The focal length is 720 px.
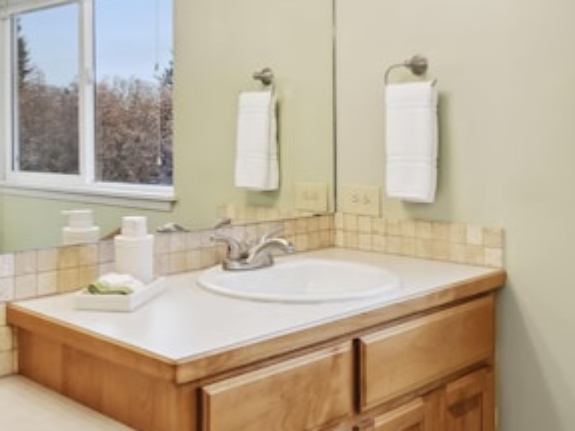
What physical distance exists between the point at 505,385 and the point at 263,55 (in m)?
1.18

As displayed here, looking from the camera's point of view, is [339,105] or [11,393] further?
[339,105]

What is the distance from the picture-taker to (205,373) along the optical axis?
1221 millimetres

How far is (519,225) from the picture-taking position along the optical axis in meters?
1.94

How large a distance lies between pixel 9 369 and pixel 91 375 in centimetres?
29

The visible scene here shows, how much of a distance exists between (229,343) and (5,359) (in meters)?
0.56

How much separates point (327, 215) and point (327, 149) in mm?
213

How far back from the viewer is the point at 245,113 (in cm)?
220

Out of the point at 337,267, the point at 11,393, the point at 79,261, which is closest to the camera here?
the point at 11,393

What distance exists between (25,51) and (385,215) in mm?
1147

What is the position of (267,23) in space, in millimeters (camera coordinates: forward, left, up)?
(2213, 63, 599)

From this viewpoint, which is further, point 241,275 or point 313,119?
point 313,119

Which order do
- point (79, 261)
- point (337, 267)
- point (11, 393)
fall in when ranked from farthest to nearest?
1. point (337, 267)
2. point (79, 261)
3. point (11, 393)

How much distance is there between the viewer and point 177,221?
1.97m

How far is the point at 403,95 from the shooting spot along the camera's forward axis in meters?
2.05

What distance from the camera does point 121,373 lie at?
130 centimetres

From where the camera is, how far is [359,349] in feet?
5.05

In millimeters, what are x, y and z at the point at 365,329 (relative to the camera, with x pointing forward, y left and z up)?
(1554, -163, -238)

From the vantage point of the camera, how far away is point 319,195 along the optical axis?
91.9 inches

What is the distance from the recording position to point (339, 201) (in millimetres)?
2348

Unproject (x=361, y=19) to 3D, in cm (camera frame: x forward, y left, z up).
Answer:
(222, -23, 61)

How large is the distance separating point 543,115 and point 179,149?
3.20 ft

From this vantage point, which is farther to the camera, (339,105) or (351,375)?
(339,105)
